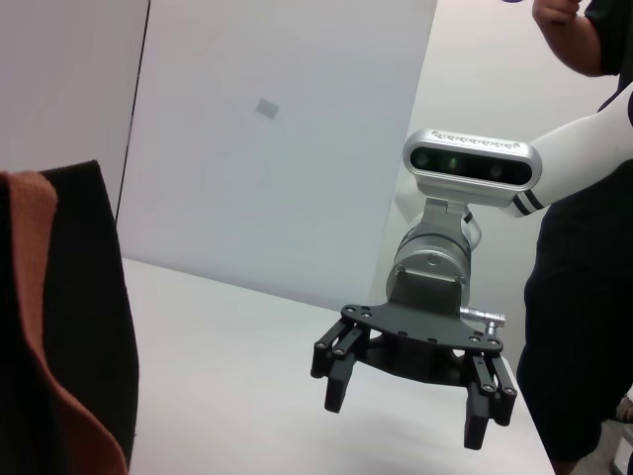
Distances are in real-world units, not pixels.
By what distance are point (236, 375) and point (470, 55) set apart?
1406mm

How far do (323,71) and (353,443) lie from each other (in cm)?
56.2

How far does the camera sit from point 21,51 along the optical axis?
1.948 feet

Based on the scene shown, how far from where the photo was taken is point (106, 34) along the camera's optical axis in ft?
2.461

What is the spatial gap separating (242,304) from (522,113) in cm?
124.0

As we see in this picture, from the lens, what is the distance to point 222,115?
903mm

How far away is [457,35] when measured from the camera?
1.712 metres

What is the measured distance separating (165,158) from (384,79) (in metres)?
0.347

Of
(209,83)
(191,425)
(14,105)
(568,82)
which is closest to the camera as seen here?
(191,425)

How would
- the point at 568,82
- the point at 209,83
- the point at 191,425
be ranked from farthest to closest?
1. the point at 568,82
2. the point at 209,83
3. the point at 191,425

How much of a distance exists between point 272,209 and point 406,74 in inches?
11.07

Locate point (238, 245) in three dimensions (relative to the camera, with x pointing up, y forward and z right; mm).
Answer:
(-9, 943, -111)

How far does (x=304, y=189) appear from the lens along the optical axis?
0.923 m

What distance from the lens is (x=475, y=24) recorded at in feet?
5.599

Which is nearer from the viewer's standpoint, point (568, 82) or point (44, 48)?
point (44, 48)

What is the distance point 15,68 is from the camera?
59.1cm

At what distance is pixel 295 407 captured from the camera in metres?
0.552

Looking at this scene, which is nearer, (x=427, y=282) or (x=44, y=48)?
(x=427, y=282)

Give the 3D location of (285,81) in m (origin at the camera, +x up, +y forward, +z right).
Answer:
(0.234, 0.890, -0.036)

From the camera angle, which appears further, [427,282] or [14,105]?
[14,105]

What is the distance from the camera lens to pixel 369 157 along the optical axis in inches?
35.81

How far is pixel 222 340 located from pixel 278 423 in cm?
18.6

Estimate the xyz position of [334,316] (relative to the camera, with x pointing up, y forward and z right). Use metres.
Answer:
(-0.111, 0.880, 0.036)
